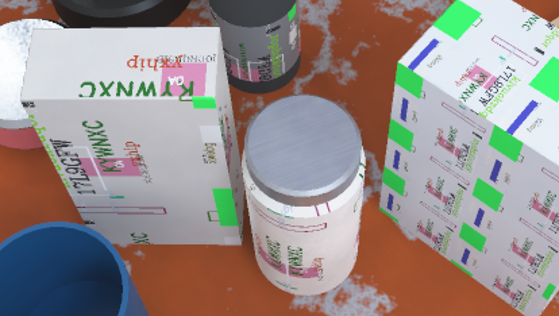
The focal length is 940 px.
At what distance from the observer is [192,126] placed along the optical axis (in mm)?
438

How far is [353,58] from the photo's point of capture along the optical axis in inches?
24.58

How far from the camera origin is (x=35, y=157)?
59.8 centimetres

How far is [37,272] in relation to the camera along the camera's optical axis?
0.521 m

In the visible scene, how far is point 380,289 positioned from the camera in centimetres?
54.9

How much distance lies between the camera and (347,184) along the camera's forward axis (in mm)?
442

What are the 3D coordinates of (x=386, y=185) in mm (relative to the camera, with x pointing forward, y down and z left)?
(538, 16, -61)

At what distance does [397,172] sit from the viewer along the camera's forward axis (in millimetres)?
516

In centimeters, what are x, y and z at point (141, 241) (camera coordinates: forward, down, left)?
(56.2, 5.0, 8.3)

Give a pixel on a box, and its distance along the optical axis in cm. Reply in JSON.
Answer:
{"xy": [139, 130], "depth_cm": 44.3}

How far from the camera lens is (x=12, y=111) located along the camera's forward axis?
57.4cm

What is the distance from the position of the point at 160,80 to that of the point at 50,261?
0.503 feet
